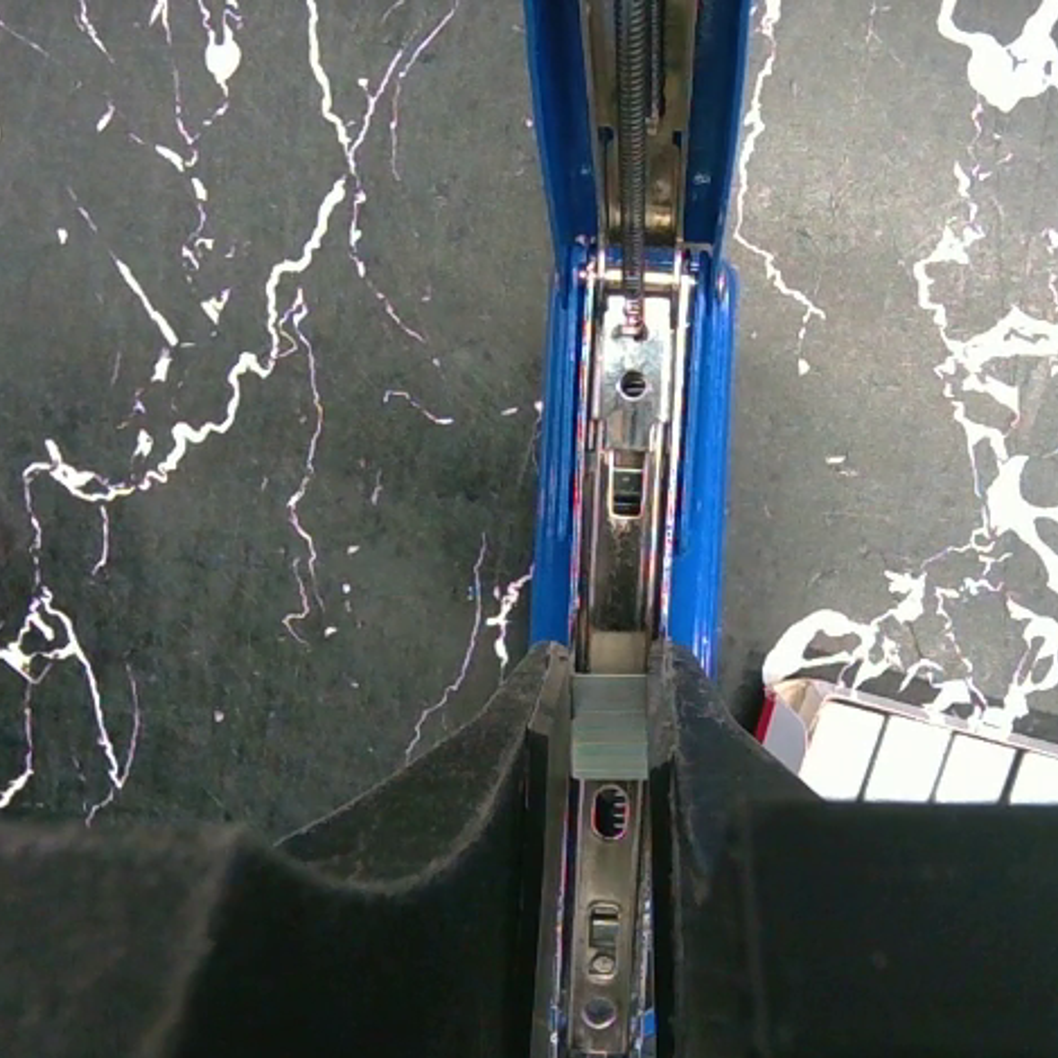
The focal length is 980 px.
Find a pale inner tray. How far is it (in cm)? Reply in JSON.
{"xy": [968, 759], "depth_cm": 18.2}
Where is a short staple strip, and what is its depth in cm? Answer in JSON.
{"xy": [610, 729], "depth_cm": 15.4}
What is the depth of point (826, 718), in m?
0.183
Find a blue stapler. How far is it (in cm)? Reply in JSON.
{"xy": [630, 386], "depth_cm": 14.8}
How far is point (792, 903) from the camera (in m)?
0.032
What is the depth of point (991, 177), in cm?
16.7
